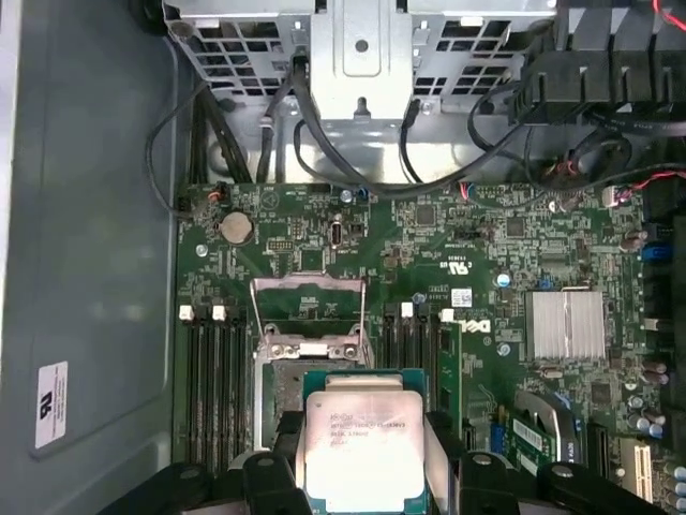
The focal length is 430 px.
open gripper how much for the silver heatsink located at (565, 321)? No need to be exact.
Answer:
5 centimeters
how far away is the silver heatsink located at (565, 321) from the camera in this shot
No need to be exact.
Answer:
26 centimeters
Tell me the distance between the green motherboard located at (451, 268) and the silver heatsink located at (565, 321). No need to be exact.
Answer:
8 centimeters
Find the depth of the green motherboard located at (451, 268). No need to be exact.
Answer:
27 centimeters
